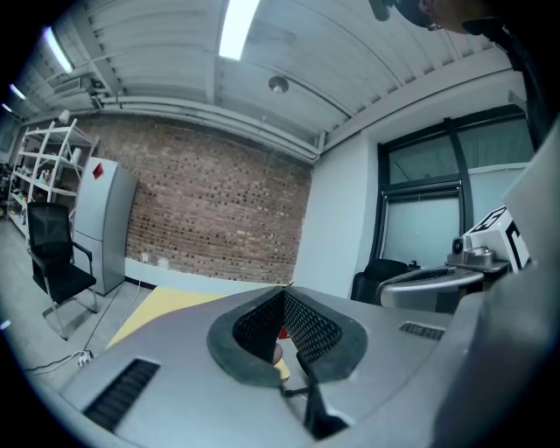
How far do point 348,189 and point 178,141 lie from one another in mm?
2401

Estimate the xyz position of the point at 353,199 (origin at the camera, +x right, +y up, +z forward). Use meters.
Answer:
(0.810, 0.247, 1.368)

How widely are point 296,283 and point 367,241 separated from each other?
4.222 ft

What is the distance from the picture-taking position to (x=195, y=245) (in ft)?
5.178

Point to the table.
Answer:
(162, 307)

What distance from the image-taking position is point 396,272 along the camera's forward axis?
730mm

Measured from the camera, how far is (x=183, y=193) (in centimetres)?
150.7

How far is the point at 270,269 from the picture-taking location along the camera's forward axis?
2.001 meters

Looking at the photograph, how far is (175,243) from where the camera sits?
1470 millimetres

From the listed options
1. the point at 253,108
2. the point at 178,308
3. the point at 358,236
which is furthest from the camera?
the point at 253,108

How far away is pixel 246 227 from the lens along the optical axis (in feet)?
6.081

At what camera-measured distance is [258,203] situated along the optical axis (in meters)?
1.918

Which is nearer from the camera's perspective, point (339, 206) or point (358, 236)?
point (358, 236)

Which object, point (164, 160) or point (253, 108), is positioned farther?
point (253, 108)

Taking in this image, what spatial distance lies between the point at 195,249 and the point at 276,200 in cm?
135.9

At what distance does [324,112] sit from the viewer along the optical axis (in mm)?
1442

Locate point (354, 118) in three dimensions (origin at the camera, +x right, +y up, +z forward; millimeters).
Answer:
(973, 1365, 1341)

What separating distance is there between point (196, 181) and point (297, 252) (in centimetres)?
187.1
